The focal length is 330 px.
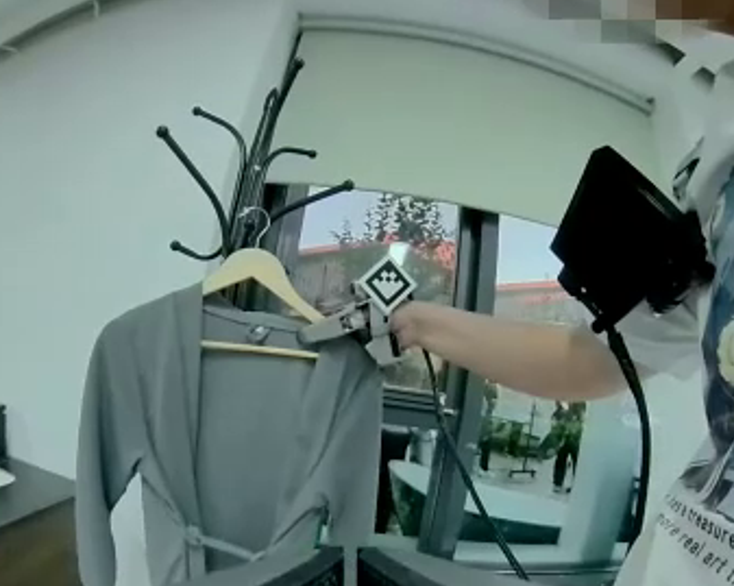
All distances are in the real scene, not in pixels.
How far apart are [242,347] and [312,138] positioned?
84.9 cm

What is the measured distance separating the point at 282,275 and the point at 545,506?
120.1 cm

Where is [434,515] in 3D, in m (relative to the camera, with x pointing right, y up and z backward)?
(0.220, -0.668, -0.842)

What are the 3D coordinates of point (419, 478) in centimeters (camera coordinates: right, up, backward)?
(17.2, -56.9, -90.8)

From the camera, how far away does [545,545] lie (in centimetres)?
91.5

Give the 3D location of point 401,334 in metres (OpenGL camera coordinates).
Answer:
(0.056, -0.064, -0.522)

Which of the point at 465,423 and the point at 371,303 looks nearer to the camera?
the point at 371,303

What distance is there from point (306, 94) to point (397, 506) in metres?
1.439

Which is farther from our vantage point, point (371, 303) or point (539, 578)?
point (539, 578)

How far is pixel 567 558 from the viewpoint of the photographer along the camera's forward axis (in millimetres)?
903

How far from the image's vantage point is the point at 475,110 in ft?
3.733

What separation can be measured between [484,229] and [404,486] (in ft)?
2.805

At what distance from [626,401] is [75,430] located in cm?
188.1

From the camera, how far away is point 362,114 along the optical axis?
1120mm

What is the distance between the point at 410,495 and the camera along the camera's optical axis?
900 mm

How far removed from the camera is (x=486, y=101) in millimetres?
1152

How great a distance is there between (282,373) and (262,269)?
16.8 centimetres

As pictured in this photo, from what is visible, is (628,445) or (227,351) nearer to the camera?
(227,351)

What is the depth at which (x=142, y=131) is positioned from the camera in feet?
3.110

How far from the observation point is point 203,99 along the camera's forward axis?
98.8 cm

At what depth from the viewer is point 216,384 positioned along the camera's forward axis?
47.0 cm
